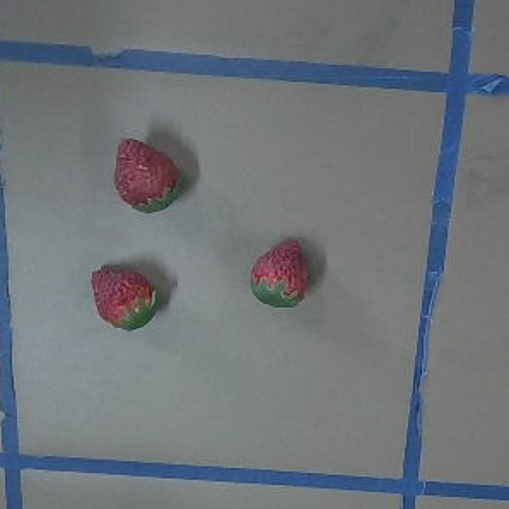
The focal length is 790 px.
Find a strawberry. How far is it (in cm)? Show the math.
Location: (277, 279)
Endpoints: (280, 245), (280, 306)
Size in the image = 306 - 245 = 61 px
Actual size ≈ 3.3 cm
Distance = focal length × actual size / size in the image = 790 × 3.3 / 61 = 42.7 cm
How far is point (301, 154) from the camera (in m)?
0.421
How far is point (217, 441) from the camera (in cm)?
47.4
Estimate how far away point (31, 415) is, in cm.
46.9
